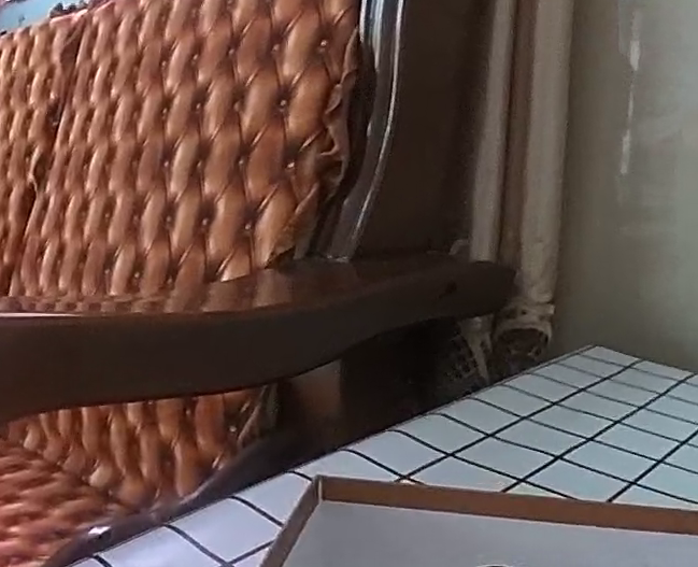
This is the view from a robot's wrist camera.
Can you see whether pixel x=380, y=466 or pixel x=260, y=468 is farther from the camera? Pixel x=260, y=468.
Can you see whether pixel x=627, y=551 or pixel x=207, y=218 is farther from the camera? Pixel x=207, y=218.
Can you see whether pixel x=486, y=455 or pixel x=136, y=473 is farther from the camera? Pixel x=136, y=473.
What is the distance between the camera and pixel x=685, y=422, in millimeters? ~495 mm.
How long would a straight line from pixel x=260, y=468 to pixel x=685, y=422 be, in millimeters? ~299 mm.
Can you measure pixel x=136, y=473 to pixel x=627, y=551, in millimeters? ~541 mm.
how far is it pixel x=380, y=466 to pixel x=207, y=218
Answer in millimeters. ~337 mm.
